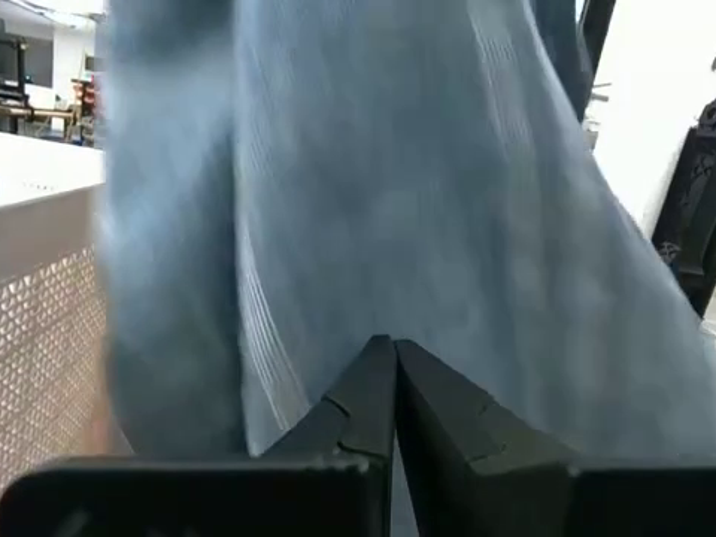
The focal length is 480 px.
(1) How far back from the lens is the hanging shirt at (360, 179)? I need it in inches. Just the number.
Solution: 4.3
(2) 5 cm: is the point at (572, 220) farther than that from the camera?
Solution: yes
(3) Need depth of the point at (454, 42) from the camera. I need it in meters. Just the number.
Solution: 0.114
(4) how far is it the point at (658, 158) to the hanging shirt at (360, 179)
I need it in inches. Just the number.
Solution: 152.3
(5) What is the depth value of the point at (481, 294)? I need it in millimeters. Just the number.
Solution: 118
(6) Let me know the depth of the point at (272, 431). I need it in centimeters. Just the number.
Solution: 10.8
